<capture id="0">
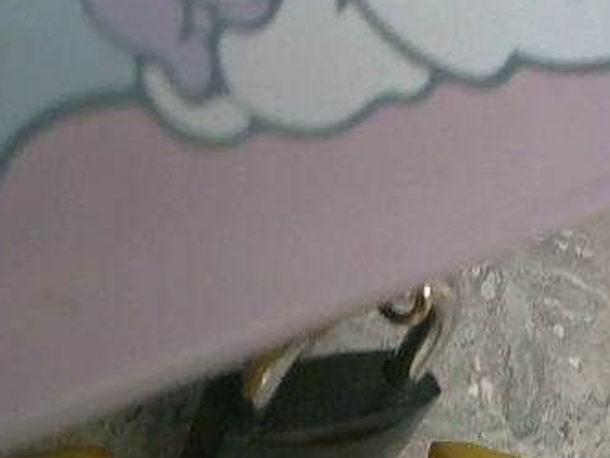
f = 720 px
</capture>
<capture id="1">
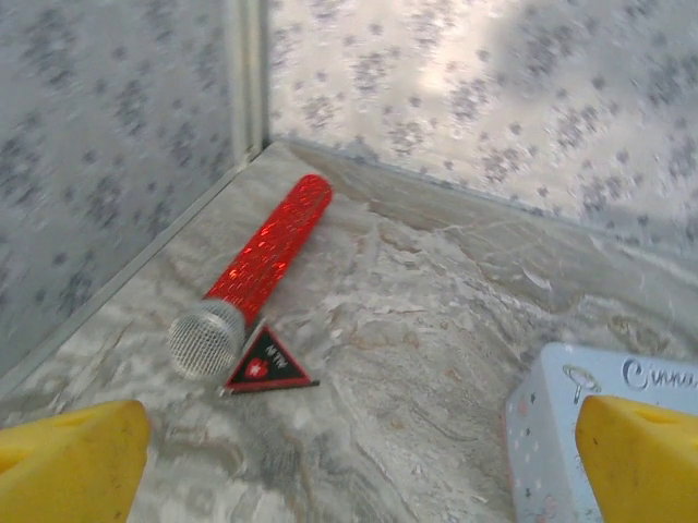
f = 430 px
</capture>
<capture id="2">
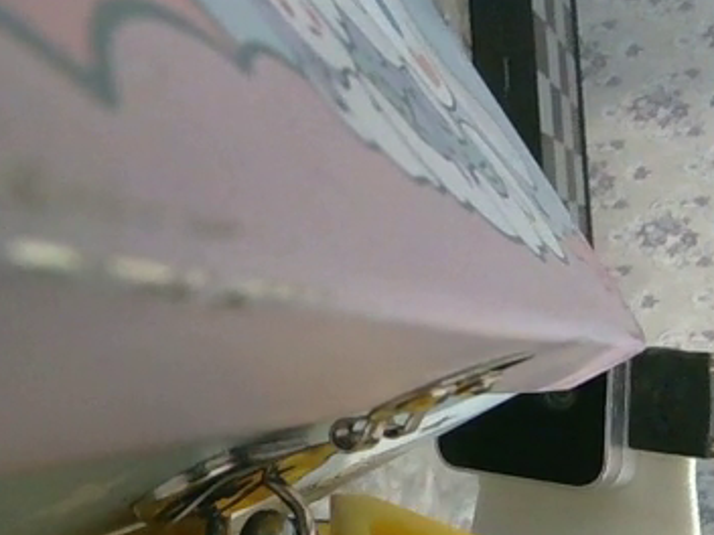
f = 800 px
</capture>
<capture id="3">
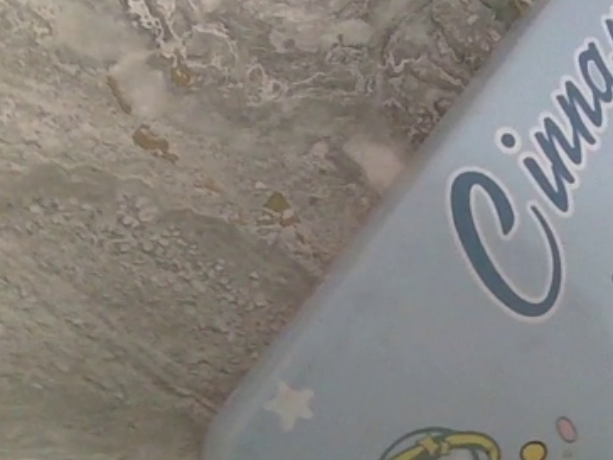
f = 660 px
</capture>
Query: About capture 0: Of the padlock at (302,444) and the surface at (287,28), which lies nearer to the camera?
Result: The surface at (287,28) is in front.
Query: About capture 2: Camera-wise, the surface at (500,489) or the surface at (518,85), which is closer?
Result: The surface at (500,489) is nearer.
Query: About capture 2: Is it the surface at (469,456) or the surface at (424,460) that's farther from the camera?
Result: The surface at (424,460) is more distant.
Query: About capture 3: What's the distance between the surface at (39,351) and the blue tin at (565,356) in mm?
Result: About 113 mm.
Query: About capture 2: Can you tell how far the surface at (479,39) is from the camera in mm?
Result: It's about 532 mm away.
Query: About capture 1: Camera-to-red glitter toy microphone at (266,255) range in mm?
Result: Maybe 344 mm.
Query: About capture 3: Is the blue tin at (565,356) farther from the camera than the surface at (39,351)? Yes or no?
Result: No
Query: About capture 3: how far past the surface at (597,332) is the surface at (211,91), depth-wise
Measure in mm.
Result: About 78 mm further away.
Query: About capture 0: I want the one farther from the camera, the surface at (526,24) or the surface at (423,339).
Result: Farther: the surface at (423,339)
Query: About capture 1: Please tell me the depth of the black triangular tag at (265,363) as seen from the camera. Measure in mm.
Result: Maybe 307 mm.
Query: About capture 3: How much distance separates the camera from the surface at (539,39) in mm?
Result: Roughly 105 mm.
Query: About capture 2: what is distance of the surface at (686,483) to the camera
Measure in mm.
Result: I'd say 181 mm.
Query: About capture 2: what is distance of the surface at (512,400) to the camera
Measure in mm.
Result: I'd estimate 194 mm.
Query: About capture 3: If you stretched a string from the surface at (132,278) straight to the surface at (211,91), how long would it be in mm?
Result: Approximately 52 mm.
